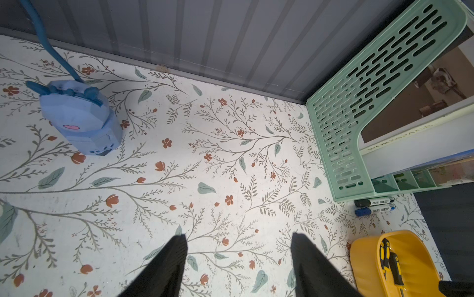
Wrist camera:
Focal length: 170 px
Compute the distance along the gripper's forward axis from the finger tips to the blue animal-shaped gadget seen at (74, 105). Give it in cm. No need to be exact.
10 cm

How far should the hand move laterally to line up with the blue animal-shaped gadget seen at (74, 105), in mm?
left 162 mm

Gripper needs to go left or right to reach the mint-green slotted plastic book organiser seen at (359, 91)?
right

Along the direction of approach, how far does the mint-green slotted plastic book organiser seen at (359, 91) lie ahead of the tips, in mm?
281 mm

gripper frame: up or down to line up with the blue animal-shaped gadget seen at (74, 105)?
up

